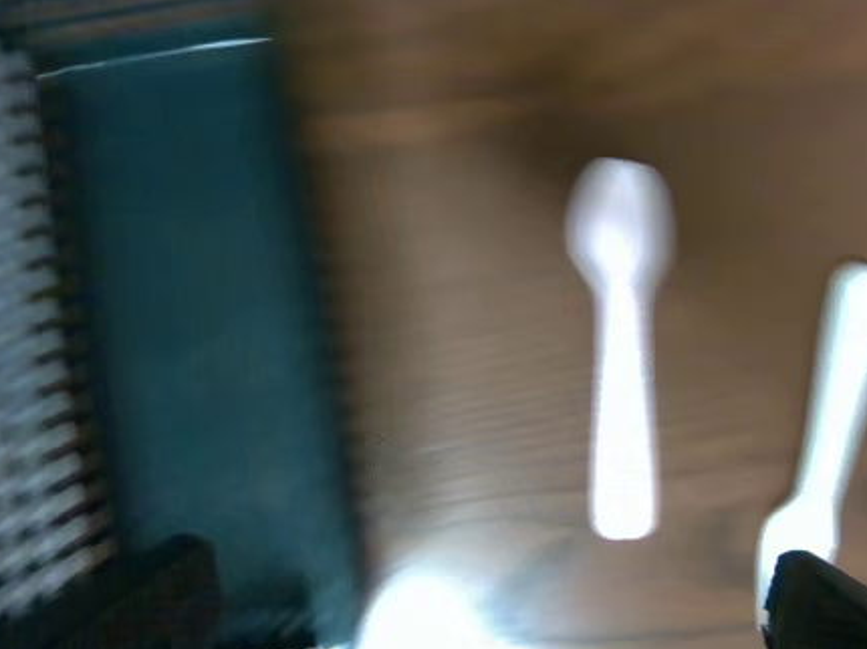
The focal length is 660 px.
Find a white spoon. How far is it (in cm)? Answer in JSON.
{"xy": [620, 339], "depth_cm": 28.7}
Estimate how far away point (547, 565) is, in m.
0.287
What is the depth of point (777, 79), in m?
0.288
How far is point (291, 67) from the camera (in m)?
0.291
